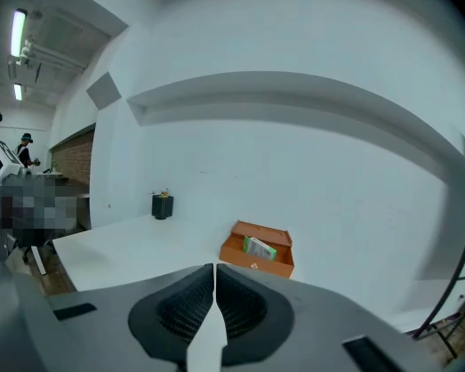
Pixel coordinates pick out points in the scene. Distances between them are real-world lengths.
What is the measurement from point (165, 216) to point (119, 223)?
0.26 meters

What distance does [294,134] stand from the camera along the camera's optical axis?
2.072 ft

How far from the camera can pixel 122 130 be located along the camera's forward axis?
739mm

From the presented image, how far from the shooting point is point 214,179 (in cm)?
72.6

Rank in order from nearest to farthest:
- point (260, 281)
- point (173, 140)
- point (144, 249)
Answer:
point (260, 281), point (144, 249), point (173, 140)

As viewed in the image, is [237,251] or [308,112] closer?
[237,251]

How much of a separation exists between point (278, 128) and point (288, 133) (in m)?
0.06

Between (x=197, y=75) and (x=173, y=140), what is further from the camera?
(x=173, y=140)

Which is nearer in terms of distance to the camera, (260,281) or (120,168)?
(260,281)

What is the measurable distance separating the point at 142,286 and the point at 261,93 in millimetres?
855

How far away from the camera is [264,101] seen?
66.2 centimetres

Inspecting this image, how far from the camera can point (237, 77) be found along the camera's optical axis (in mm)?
556

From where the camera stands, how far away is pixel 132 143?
831 mm

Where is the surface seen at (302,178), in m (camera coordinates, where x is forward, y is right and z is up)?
(0.625, 0.339, 0.039)

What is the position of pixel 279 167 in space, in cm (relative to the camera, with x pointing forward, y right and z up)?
(65.0, 23.0, 9.0)

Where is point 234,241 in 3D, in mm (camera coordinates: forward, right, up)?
(553, 15, -239)

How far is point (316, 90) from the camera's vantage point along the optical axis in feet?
1.77

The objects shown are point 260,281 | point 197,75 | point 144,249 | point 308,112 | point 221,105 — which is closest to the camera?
point 260,281

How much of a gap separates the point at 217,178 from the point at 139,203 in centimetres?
66.7

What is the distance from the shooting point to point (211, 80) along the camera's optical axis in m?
0.59

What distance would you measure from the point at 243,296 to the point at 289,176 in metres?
0.65

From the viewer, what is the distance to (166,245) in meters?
0.46

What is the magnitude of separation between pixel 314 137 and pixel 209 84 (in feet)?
1.96
